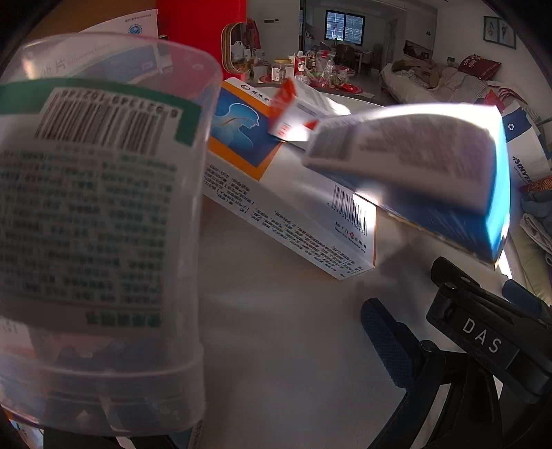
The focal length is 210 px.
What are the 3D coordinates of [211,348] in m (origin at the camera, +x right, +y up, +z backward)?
(-0.033, -0.059, -0.100)

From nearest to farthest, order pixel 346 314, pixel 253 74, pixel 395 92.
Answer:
1. pixel 346 314
2. pixel 395 92
3. pixel 253 74

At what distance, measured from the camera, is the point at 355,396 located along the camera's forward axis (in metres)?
0.082

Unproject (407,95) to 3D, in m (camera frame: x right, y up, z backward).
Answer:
(1.406, 1.487, -1.491)

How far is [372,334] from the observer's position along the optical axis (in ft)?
0.291

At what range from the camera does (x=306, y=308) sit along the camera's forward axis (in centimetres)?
11.4

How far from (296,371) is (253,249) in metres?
0.079

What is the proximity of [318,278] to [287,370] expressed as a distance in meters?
0.057

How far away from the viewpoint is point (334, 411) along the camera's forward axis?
0.078 metres

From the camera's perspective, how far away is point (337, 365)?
0.094 metres

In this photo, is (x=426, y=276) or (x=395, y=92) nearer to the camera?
(x=426, y=276)

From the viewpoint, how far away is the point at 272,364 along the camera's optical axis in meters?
0.096

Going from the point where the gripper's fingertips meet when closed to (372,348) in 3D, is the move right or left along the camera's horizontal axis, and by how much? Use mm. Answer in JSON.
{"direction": "right", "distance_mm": 56}

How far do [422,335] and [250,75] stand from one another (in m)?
3.668

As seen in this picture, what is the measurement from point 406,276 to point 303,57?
1.502 meters

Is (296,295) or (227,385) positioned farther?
(296,295)

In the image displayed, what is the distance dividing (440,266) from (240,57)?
388.6cm

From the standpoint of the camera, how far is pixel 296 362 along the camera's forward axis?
96mm

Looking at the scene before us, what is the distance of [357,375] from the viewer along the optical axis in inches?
3.51

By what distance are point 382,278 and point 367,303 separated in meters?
0.033

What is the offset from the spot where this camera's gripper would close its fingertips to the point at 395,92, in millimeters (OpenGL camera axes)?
(1533, 1863, -1713)

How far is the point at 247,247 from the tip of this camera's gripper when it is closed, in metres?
0.034

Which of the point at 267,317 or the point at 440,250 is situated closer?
the point at 267,317

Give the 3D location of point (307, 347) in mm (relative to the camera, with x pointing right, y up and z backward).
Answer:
(18, -58, -101)

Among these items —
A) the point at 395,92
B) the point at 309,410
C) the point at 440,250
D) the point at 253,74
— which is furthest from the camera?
the point at 253,74

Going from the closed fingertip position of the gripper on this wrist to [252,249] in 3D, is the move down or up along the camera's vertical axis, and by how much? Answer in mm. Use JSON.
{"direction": "up", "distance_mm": 27}

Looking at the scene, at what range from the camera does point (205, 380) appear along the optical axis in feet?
0.291
